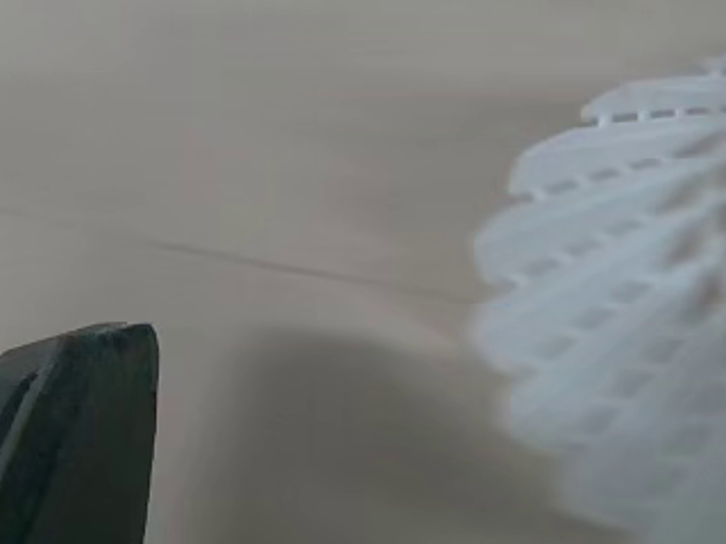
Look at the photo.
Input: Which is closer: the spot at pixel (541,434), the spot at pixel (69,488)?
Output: The spot at pixel (69,488).
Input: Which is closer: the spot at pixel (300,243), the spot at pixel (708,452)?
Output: The spot at pixel (708,452).
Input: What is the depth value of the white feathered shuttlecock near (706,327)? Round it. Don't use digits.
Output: Four inches.
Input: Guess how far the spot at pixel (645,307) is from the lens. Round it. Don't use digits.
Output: Four inches.
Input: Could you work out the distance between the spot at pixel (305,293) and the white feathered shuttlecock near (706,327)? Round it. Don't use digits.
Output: Two inches.
